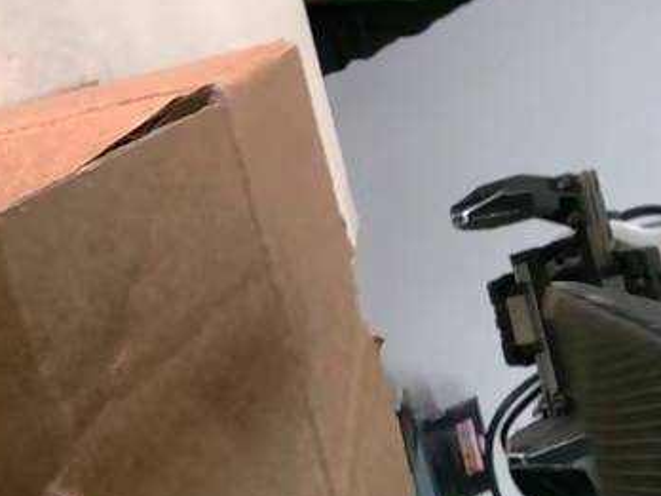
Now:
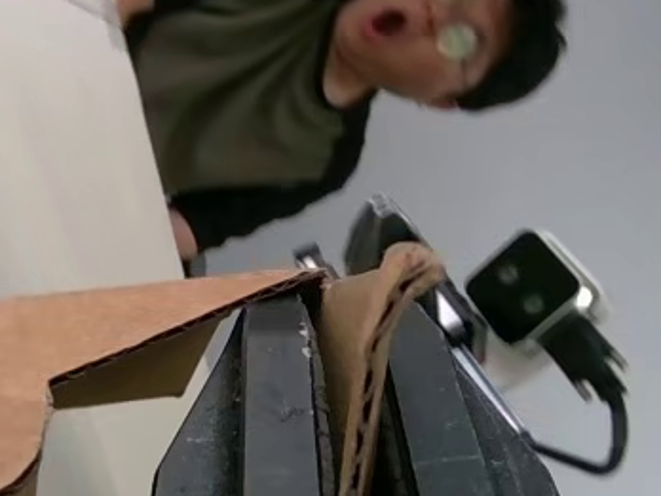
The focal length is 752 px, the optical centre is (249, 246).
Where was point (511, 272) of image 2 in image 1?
moved
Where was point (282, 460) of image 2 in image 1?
moved
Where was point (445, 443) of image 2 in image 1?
on the gripper
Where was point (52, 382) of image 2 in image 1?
on the gripper
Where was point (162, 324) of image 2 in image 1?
moved
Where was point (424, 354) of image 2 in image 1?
on the gripper
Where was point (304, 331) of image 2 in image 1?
on the gripper
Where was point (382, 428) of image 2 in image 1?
on the gripper
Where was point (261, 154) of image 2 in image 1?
out of view
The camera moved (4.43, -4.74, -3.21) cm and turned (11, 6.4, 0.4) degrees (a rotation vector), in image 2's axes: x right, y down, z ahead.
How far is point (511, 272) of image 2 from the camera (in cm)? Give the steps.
In image 1: it moved, so can't triangulate
Depth by eye ≈ 32.0 cm
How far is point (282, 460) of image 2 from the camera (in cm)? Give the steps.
In image 1: it moved, so can't triangulate
Depth by eye ≈ 6.4 cm
